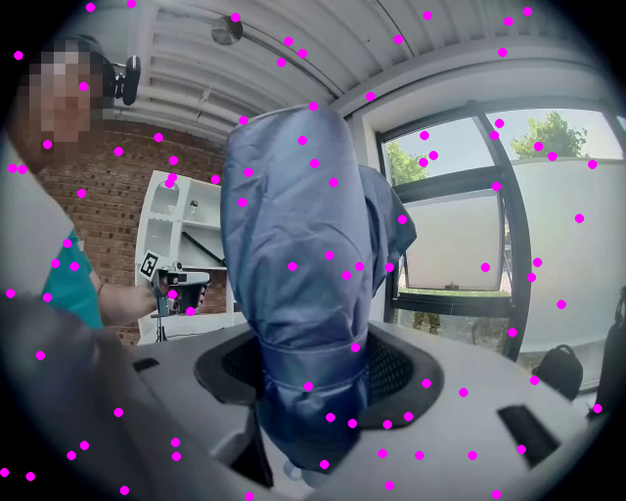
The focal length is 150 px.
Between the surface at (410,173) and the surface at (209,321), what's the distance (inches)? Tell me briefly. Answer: 85.7 inches
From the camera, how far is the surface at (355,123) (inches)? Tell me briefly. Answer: Maybe 43.1 inches.
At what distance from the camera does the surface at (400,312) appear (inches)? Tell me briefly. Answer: The depth is 41.1 inches.
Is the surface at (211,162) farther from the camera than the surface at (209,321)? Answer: Yes.
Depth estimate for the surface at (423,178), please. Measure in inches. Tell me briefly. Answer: I'd estimate 39.3 inches.
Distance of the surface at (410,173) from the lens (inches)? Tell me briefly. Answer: It's about 42.4 inches away.
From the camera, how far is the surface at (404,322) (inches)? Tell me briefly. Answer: Roughly 39.9 inches.
